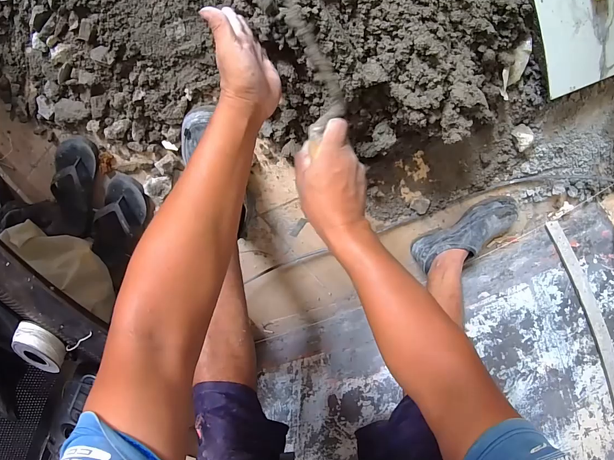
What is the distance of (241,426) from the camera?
0.425 meters

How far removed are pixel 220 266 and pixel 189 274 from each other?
0.037 m

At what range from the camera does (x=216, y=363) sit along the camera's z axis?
1.571ft

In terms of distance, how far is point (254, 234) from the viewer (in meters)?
0.759

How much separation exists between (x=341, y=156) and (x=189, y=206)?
174 mm

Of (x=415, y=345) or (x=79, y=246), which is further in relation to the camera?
(x=79, y=246)

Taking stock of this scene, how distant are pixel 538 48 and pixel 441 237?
0.447 m

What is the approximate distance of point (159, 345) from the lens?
0.231 meters

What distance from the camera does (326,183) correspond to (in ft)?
1.187

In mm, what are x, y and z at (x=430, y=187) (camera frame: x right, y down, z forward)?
(254, -85, 656)

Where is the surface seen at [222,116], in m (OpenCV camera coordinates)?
(-0.079, -0.106, 0.298)

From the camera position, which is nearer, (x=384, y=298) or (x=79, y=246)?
(x=384, y=298)

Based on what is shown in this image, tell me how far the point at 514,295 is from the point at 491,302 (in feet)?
0.208

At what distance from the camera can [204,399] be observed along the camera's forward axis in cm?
44.9

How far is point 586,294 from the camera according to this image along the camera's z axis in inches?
22.73

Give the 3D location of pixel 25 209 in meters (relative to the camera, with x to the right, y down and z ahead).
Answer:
(-0.728, -0.042, 0.649)

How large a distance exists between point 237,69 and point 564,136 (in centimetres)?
66.2

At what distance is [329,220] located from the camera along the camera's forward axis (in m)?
0.364

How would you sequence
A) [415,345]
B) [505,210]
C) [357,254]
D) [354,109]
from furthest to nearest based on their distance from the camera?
[505,210], [354,109], [357,254], [415,345]

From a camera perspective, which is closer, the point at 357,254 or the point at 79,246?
the point at 357,254

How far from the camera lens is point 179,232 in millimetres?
262

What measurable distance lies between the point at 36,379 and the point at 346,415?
76.8 centimetres

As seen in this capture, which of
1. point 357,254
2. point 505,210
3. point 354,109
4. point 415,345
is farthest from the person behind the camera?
point 505,210
